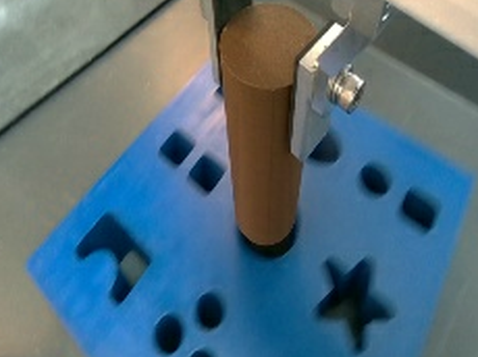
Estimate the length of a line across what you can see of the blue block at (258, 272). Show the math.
Actual span ≈ 24.7 cm
Edges: (68, 217), (429, 322)
Apparent span = √((429 - 68)² + (322 - 217)²) = 376 px
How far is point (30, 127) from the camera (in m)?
0.349
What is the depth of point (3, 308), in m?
0.258
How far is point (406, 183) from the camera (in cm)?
23.5
